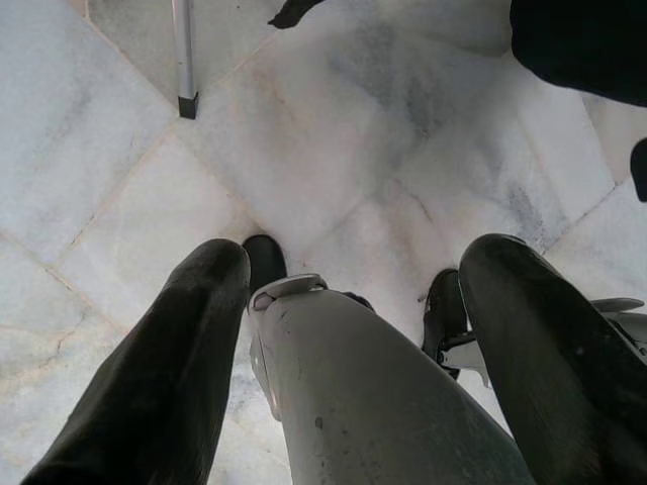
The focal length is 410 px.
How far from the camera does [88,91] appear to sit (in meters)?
0.571

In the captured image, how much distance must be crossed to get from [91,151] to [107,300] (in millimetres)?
216

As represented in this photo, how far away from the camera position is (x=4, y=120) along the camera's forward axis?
1.831ft

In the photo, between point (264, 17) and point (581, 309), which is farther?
point (264, 17)

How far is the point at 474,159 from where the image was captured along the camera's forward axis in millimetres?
671

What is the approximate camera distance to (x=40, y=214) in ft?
1.887

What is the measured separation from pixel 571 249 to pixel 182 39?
69.0 cm

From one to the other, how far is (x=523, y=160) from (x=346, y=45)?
0.344 m

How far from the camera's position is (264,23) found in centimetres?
60.2

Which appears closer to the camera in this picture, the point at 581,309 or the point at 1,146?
the point at 581,309

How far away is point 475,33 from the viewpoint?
2.150ft

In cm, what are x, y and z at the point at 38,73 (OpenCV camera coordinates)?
(-39.4, -22.9, 56.0)

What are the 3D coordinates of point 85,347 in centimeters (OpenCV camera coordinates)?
(-35.7, 15.7, 60.5)

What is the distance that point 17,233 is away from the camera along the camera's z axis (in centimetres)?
57.3

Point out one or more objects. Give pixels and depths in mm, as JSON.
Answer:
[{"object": "pale tiled floor", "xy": [334, 132], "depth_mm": 631}, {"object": "rack leg", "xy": [184, 56], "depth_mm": 505}]

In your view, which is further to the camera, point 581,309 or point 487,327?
point 487,327

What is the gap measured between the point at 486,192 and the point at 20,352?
29.52 inches

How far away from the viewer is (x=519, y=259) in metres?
0.088
